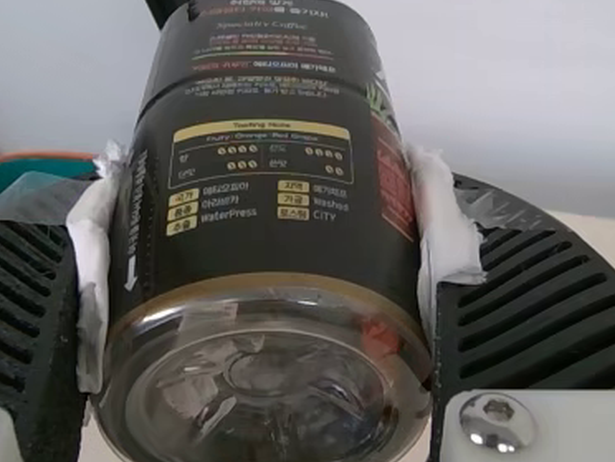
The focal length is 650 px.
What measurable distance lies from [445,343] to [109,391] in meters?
0.049

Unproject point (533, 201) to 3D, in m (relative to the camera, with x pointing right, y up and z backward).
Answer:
(0.200, 0.027, -0.571)

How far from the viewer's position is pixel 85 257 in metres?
0.095

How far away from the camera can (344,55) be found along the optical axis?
0.126 m

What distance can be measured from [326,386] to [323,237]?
24mm

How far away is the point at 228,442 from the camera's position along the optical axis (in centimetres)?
10.9

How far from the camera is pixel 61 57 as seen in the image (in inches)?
32.07

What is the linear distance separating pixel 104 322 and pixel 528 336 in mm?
57

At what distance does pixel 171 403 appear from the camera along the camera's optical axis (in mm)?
102

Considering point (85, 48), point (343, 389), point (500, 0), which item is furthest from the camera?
point (85, 48)

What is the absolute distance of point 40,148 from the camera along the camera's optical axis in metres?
1.063

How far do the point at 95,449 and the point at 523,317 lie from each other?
0.475 metres

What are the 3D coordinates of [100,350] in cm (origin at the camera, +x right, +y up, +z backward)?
(-2.9, -1.7, -9.3)

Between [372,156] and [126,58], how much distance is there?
0.692m

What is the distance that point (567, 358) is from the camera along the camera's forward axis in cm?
7.8

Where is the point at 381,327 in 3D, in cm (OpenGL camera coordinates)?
(1.0, -1.3, -9.3)

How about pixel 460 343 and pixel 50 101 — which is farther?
pixel 50 101

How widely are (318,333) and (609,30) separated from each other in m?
0.426

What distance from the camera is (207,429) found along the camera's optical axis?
10.7cm

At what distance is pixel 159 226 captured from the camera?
9.9 centimetres

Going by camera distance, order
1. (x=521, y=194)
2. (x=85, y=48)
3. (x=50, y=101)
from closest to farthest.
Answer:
(x=521, y=194) < (x=85, y=48) < (x=50, y=101)

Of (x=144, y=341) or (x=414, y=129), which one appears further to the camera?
(x=414, y=129)

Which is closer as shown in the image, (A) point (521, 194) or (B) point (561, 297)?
(B) point (561, 297)
